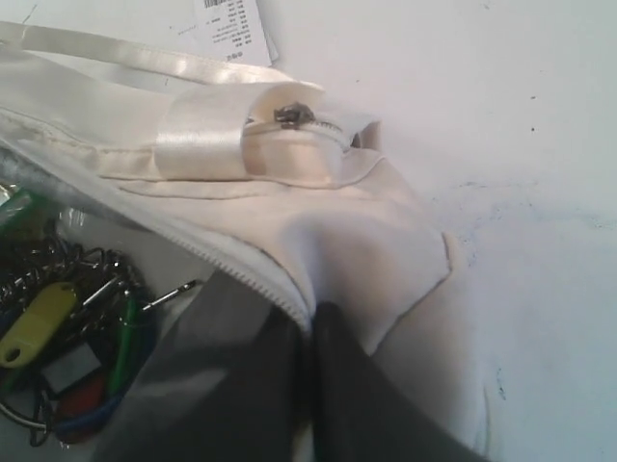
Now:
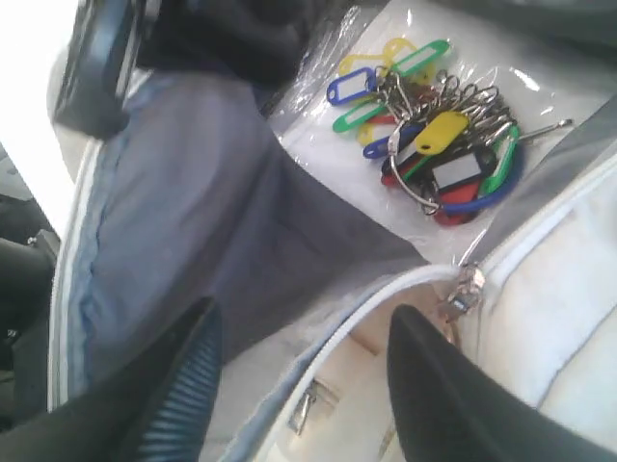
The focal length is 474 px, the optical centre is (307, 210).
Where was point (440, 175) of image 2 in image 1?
[53, 377]
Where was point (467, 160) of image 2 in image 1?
[82, 352]
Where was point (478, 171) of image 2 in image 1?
[98, 365]
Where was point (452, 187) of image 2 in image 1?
[71, 389]
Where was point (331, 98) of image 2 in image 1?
out of view
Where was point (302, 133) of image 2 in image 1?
out of view
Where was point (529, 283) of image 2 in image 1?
out of view
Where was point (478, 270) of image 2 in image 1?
out of view
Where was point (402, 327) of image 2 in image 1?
on the gripper
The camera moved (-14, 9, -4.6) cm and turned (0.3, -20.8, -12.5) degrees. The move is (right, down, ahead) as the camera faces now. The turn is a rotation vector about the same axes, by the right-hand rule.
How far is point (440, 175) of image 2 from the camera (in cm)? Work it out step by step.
Match in image 1: (53, 377)
Lens distortion: small
Corrected for the turn = (53, 377) rotated by (-0.3, 20.8, 12.5) degrees = (219, 325)
Shift in x = 219 − 440 = -221 px
Pixels from centre = 219 − 307 = -88 px
Depth = (focal length × move right − pixels from centre × move ahead) ÷ shift = (474 × (-14) − (-88) × (-4.6)) ÷ (-221) = (-6636 − 404.8) ÷ (-221) = -7040.8 ÷ (-221) = 31.9 cm
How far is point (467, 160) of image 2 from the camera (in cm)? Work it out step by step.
Match in image 1: (82, 352)
Lens distortion: small
Corrected for the turn = (82, 352) rotated by (-0.3, 20.8, 12.5) degrees = (245, 311)
Shift in x = 245 − 467 = -222 px
Pixels from centre = 245 − 307 = -62 px
Depth = (focal length × move right − pixels from centre × move ahead) ÷ shift = (474 × (-14) − (-62) × (-4.6)) ÷ (-222) = (-6636 − 285.2) ÷ (-222) = -6921.2 ÷ (-222) = 31.2 cm
